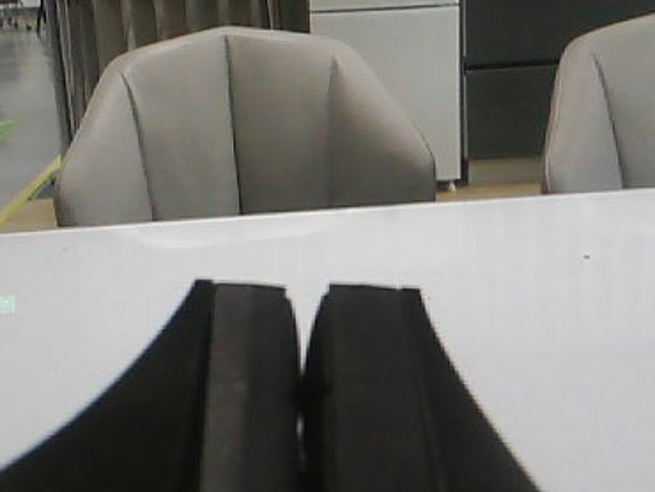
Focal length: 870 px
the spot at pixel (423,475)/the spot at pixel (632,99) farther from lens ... The spot at pixel (632,99).
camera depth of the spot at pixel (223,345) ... 10.1cm.
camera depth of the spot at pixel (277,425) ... 8.9cm.
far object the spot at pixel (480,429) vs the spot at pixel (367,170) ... The spot at pixel (367,170).
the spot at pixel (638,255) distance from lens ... 77.6cm.
